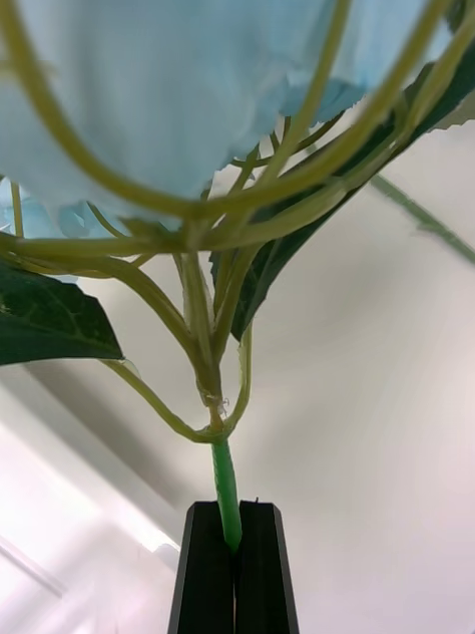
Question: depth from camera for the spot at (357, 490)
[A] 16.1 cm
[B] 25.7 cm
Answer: [B]

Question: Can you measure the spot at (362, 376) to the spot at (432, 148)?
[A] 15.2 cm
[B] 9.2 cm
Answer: [A]

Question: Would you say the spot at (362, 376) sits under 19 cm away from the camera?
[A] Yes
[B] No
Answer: [B]

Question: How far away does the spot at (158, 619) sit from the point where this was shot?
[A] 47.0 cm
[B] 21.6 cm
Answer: [B]

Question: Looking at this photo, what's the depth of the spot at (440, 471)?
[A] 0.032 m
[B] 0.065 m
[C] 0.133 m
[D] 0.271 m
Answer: [D]

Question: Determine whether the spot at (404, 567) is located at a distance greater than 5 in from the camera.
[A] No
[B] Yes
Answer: [B]

